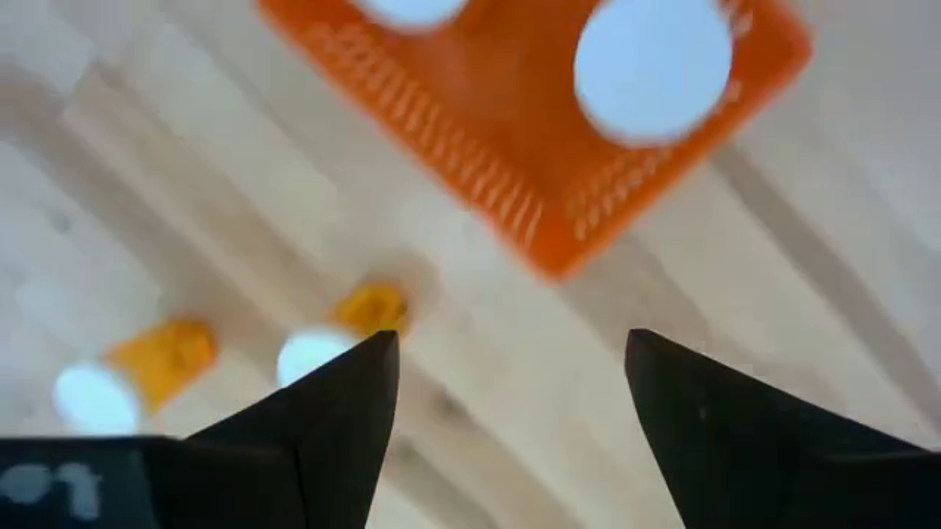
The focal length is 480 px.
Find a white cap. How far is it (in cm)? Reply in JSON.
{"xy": [655, 44], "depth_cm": 13.7}
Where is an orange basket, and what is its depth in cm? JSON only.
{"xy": [465, 87], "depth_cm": 21.4}
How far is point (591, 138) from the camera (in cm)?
21.2
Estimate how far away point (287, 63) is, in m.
0.224
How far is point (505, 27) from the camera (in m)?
0.204
